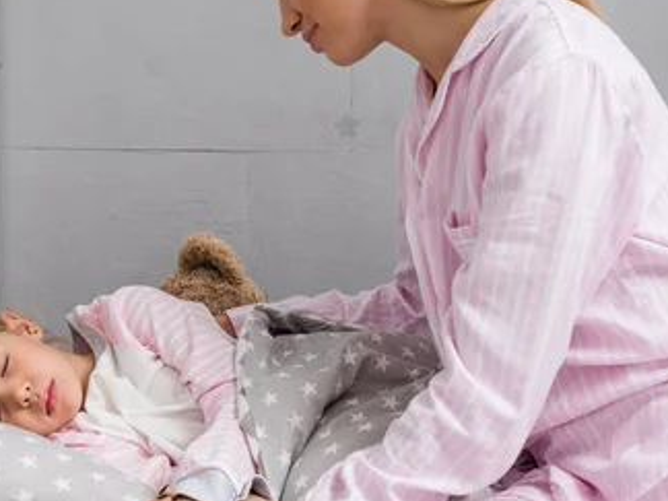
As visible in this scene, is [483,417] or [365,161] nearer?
[483,417]

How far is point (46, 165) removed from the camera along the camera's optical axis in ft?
6.48

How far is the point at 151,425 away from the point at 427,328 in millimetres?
382

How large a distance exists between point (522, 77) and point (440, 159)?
200 mm

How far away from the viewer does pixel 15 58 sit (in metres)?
1.96

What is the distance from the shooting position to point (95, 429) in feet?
4.83

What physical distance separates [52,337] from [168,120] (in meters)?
0.38

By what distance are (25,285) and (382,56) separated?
26.1 inches

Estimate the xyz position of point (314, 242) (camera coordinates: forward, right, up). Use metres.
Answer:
(1.98, -0.03, 0.01)

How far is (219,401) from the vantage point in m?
1.39

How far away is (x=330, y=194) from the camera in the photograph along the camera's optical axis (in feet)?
6.45

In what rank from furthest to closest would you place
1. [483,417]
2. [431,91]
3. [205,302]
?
[205,302] → [431,91] → [483,417]

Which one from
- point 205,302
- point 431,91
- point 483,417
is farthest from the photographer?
point 205,302

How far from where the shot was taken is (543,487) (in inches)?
48.7

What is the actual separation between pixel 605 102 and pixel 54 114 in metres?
1.06

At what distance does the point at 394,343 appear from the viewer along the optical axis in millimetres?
1520

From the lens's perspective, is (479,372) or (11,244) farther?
(11,244)

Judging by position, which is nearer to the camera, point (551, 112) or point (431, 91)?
point (551, 112)

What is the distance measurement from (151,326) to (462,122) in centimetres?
47

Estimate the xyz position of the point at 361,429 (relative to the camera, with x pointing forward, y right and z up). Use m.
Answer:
(1.36, 0.03, -0.19)

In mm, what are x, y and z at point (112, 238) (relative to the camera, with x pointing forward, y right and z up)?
(1990, -346, 19)

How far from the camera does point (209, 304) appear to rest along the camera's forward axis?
175cm

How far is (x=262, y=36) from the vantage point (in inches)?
76.4
